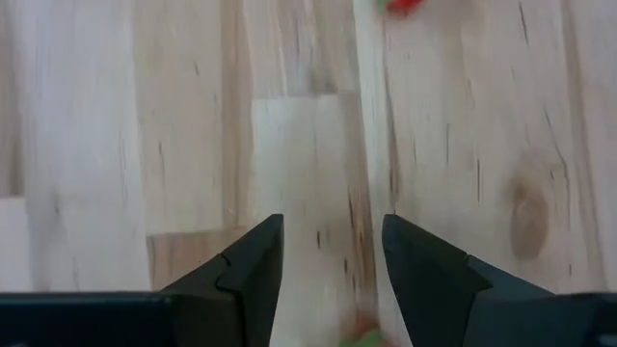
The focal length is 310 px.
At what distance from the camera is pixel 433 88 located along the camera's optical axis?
129mm

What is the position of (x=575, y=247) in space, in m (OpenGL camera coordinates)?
(0.110, -0.030, -0.129)

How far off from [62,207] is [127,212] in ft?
0.08

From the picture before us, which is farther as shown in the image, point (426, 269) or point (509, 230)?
point (509, 230)

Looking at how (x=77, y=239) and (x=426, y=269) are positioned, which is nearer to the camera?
(x=426, y=269)

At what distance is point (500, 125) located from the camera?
0.13 m

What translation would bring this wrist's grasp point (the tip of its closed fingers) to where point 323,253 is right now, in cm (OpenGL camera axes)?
(-0.5, -1.1, -1.2)

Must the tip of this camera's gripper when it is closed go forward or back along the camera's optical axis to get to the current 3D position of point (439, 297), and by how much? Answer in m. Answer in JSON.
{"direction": "back", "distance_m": 0.039}

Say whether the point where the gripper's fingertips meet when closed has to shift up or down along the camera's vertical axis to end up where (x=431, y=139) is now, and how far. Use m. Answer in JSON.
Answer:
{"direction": "up", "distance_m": 0.034}

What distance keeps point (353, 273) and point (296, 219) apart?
0.101 feet

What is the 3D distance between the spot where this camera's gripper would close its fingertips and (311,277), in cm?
2.5

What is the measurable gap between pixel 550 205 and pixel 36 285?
8.09 inches

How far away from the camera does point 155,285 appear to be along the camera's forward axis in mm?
117

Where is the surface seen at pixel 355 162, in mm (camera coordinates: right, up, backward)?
(18, 5, -125)

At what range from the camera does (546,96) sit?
0.431ft

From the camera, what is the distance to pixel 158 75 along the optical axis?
0.12 meters

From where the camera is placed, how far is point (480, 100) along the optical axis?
0.426 feet

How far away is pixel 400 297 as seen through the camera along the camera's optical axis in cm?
9.2

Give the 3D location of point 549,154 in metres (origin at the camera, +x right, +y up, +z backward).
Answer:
(0.101, 0.009, -0.130)

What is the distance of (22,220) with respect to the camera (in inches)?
4.58

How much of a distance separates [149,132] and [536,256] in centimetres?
16.4

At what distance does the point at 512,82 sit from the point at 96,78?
0.17m

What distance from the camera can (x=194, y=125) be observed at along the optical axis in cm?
12.2

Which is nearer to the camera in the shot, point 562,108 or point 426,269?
point 426,269

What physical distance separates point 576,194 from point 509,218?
3.2 cm
